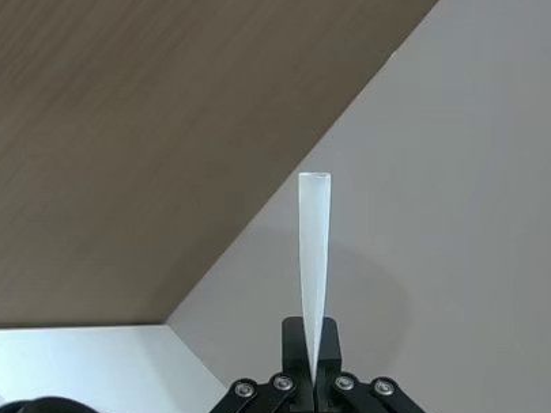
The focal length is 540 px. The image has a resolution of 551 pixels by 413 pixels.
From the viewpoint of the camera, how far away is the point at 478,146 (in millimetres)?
628

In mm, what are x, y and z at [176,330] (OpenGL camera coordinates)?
(-144, -181, -778)

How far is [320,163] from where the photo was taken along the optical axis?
0.697 meters

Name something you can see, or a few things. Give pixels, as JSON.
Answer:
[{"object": "straw", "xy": [313, 246]}]

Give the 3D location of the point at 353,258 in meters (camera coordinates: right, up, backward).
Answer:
(0.098, -0.066, -0.673)

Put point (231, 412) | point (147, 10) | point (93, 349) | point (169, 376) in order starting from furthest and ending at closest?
point (169, 376) > point (93, 349) > point (147, 10) > point (231, 412)

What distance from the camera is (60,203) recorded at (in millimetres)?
438

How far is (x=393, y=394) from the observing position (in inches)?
5.87

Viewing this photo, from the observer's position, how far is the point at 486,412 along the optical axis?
60.5 centimetres

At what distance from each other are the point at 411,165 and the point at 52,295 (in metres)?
0.429

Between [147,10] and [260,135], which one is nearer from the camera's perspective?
[147,10]

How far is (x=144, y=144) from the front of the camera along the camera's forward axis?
466mm

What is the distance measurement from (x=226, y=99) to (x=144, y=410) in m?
0.327

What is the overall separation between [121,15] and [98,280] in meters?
0.317

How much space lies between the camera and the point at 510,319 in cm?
60.2

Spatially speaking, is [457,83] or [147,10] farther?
[457,83]

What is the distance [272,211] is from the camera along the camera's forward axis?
74.3 cm

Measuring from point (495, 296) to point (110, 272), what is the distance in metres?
0.435
